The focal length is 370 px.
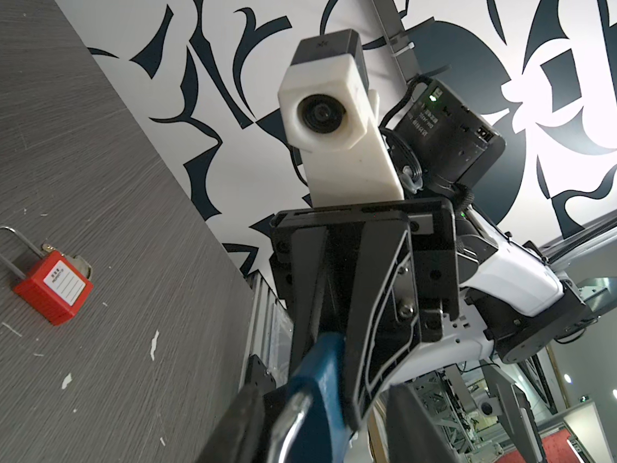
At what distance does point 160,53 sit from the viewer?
0.614m

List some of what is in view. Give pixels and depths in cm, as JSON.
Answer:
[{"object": "red padlock", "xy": [54, 287], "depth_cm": 31.2}, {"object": "shackle", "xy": [280, 443], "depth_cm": 9.3}]

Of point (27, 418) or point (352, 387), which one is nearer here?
point (352, 387)

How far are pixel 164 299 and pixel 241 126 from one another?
334mm

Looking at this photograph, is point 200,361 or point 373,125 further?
point 200,361

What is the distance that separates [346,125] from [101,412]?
1.052 feet

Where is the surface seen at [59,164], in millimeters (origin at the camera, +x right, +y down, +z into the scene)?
(-267, -70, 400)

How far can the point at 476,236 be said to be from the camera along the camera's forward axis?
306 mm

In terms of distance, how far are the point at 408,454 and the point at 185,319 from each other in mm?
464

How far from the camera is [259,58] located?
62.2 cm

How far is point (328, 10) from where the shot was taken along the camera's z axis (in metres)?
0.594

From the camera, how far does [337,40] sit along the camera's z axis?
0.154m

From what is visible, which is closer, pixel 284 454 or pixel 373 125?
pixel 284 454

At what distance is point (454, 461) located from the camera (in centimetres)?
7.1

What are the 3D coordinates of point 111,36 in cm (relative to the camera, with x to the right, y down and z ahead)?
(-32.8, -30.8, 60.0)

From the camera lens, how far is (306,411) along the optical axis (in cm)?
11.0

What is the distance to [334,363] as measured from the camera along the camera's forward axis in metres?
0.131

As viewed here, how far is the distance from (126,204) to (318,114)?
405 millimetres
